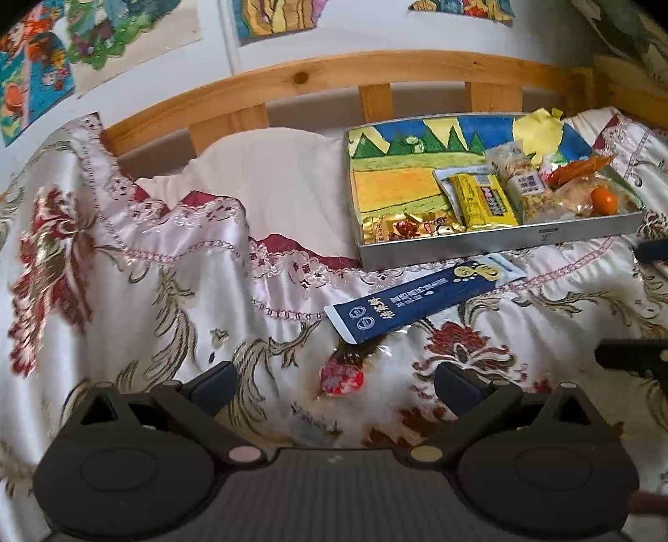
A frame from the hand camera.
The distance from the camera to point column 244, row 264 comes out to 24 centimeters.
The distance from the camera to point column 253, row 339 comes out to 19 centimeters.
The distance from the camera to point column 483, row 200 comes out to 27 centimeters.
The distance from the camera to point column 274, row 122 comes out to 40 centimeters.
The distance from the camera to point column 487, row 361 comes out to 19 centimeters.
The distance from the camera to point column 246, row 168 comes out to 34 centimeters.
From the lens, point column 459, row 238 is about 25 centimeters away.
